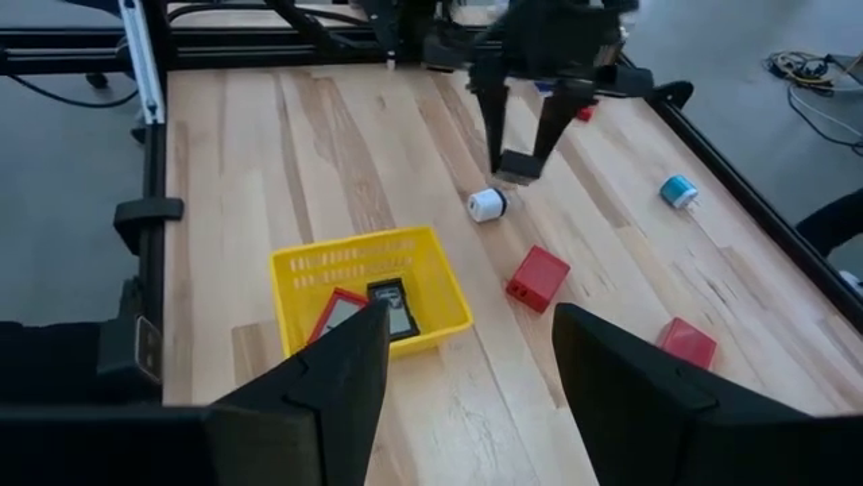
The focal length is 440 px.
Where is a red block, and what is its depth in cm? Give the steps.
Location: (541, 274)
Edge pixels: (523, 301), (552, 256)
Apparent span = √((552 - 523)² + (301 - 256)²) = 54 px
Real span ≈ 5.8 cm
Depth = focal length × real span / apparent span = 440 × 5.8 / 54 = 47.3 cm
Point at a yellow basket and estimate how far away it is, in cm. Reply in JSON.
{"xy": [352, 262], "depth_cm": 41.9}
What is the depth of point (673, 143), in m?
0.676
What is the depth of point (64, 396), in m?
0.522
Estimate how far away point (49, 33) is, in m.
0.566
